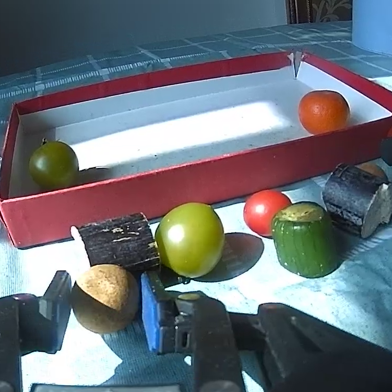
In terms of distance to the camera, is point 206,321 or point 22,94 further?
point 22,94

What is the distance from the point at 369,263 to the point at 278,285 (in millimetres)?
52

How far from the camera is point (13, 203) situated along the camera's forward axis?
0.636 feet

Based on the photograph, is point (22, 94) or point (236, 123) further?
point (22, 94)

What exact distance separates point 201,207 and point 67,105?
232 mm

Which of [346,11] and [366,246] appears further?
[346,11]

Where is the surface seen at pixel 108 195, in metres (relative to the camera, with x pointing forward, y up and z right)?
(0.210, 0.000, -0.048)

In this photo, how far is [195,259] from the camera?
17.8 cm

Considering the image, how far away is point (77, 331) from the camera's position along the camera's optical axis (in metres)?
0.161

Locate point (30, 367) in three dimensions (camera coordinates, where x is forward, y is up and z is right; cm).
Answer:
(14.3, -7.4, -6.7)

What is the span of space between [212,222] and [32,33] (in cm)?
114.8

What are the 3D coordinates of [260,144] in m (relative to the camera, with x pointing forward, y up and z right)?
(0.308, 0.040, 0.053)

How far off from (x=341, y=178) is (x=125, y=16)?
1071 mm

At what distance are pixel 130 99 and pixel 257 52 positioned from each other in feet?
0.880

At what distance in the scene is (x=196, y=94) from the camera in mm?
398

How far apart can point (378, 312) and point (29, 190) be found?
0.234m

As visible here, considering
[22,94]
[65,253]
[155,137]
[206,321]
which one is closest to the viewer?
[206,321]

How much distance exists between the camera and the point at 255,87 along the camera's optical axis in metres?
0.414

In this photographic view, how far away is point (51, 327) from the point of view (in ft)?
0.331

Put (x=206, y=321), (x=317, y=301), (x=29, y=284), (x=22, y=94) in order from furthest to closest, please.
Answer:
(x=22, y=94)
(x=29, y=284)
(x=317, y=301)
(x=206, y=321)

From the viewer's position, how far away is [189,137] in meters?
0.321

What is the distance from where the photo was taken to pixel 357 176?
0.678 feet

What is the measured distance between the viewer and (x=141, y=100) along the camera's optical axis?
1.246 ft
